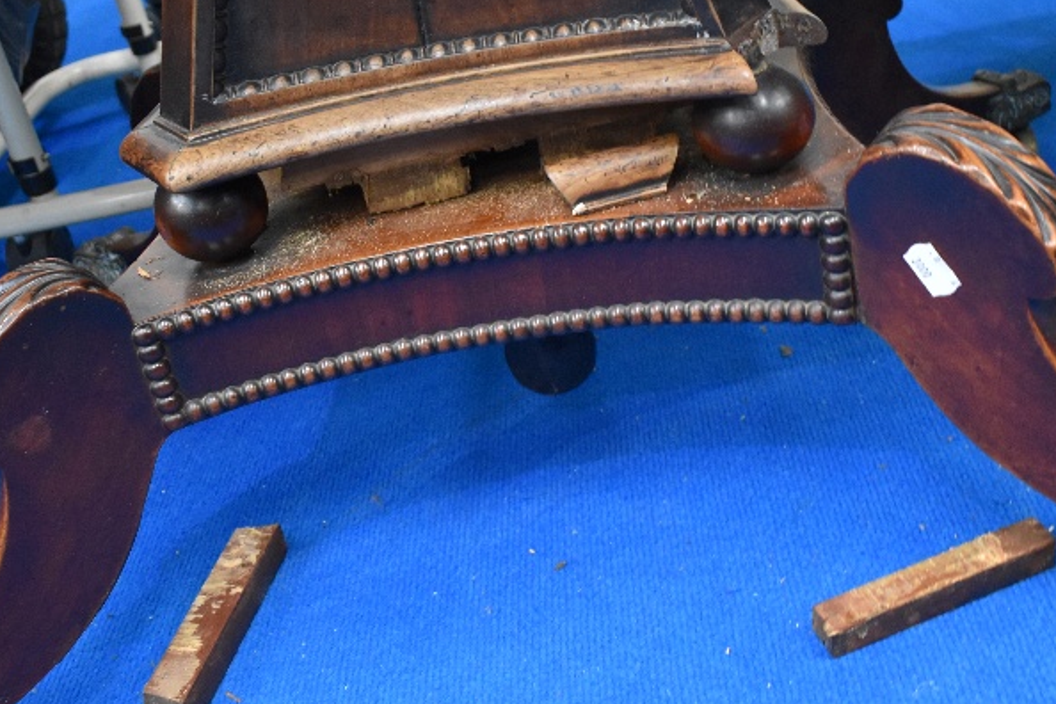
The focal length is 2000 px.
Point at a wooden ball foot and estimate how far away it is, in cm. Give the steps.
Location: (758, 123)
Endpoints: (699, 148), (813, 100)
Size in the image = sqrt((813 - 699)^2 + (148 - 100)^2) = 124 px
Real size: about 5.9 cm
Depth = focal length * real size / size in the image = 2000 * 5.9 / 124 = 95.2 cm
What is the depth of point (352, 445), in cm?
119.8
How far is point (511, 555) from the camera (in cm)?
107.2
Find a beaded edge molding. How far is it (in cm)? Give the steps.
Location: (495, 329)
Endpoints: (137, 356), (847, 244)
Size in the image = sqrt((847 - 137)^2 + (356 - 244)^2) = 719 px
Real size: about 35.0 cm
Depth = focal length * real size / size in the image = 2000 * 35.0 / 719 = 97.4 cm
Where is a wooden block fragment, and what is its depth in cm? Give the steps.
Location: (934, 587)
Endpoints: (816, 635), (1055, 537)
Size in the image = sqrt((1055 - 816)^2 + (635 - 537)^2) = 258 px
Real size: about 12.5 cm
Depth = focal length * real size / size in the image = 2000 * 12.5 / 258 = 96.9 cm
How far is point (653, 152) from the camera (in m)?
0.991
